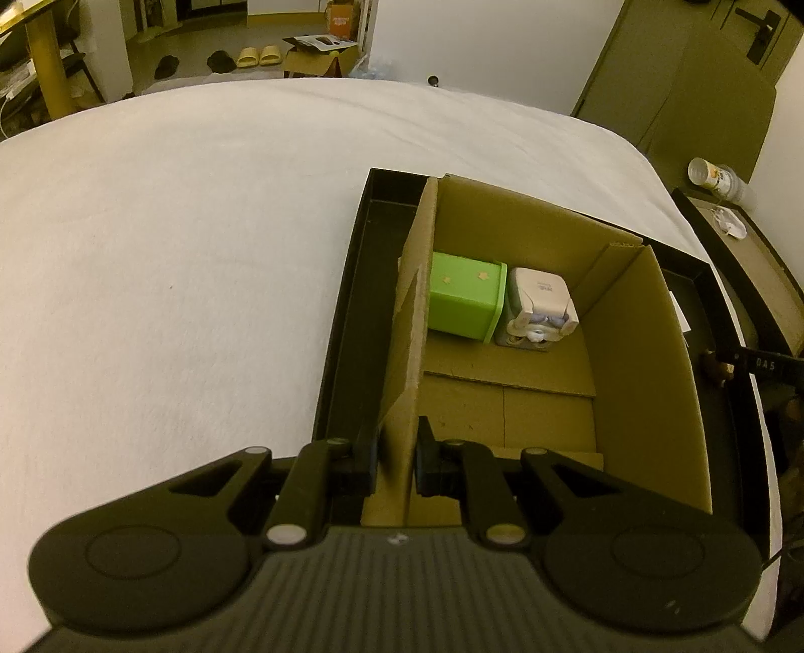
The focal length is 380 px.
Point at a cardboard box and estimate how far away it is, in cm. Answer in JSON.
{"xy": [302, 60], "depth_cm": 110.4}
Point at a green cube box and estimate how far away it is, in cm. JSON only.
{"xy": [467, 291], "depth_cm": 21.3}
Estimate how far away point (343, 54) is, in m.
1.13
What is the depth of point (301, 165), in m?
0.34
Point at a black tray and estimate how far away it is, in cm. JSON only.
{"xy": [350, 393], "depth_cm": 23.1}
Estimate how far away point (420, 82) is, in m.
1.27
